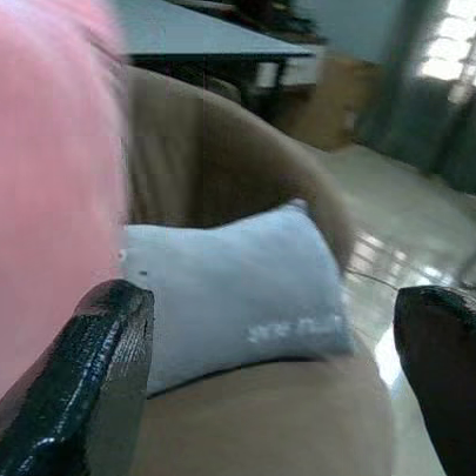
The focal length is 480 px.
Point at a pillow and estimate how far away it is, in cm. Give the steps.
Location: (247, 290)
Edges: (222, 227), (250, 364)
Apparent size = √((250 − 222)² + (364 − 227)²) = 140 px
True size ≈ 18.8 cm
Distance = focal length × true size ÷ apparent size = 480 × 18.8 ÷ 140 = 64.5 cm
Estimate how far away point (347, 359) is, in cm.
70.6
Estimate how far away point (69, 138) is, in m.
0.20
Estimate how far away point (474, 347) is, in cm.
7.5
